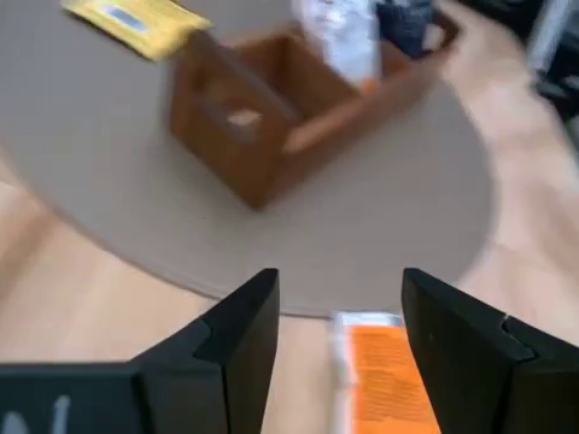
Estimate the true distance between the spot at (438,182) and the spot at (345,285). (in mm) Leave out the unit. 134
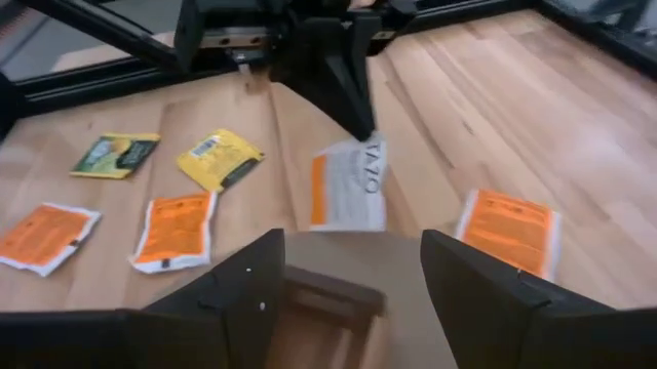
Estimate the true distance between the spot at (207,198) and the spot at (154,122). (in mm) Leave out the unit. 165
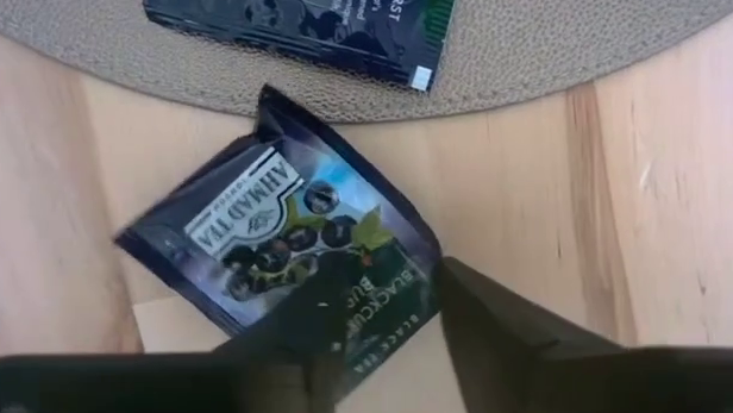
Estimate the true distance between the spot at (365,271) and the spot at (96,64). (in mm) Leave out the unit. 82
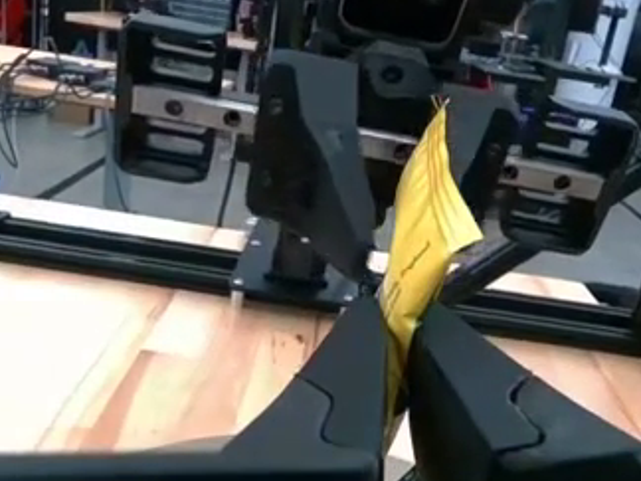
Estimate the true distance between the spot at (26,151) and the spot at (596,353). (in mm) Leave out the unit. 3332
